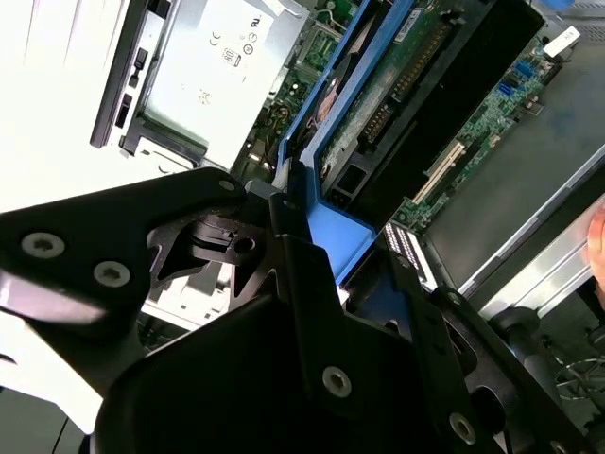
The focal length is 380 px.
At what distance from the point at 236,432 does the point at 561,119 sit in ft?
1.358

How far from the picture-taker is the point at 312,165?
0.154m

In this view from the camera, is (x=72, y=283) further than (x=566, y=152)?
No

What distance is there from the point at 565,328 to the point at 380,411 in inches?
77.65

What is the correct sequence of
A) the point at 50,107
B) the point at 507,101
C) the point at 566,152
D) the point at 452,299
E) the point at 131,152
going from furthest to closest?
the point at 50,107 > the point at 507,101 > the point at 566,152 > the point at 131,152 > the point at 452,299

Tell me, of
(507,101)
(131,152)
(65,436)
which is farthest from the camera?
(65,436)

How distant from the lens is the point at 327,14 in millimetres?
360

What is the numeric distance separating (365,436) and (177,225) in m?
0.062

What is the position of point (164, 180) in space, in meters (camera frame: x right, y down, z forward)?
(-0.036, -0.012, 0.099)

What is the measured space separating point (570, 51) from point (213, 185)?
17.35 inches

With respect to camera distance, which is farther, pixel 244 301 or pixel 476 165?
pixel 476 165

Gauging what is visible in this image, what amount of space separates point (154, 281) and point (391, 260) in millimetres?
74

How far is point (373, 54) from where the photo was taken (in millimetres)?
148

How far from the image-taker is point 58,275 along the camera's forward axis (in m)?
0.063

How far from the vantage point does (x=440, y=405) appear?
0.073 meters

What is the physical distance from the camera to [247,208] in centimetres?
11.5

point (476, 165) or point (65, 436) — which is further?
point (65, 436)

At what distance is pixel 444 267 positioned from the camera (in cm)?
41.2

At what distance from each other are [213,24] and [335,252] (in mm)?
193

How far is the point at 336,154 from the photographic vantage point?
147mm

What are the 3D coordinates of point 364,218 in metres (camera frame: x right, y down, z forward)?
(0.023, -0.003, 0.136)

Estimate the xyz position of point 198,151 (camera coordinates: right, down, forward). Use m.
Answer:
(-0.079, -0.056, 0.285)

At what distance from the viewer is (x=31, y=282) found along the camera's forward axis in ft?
0.199
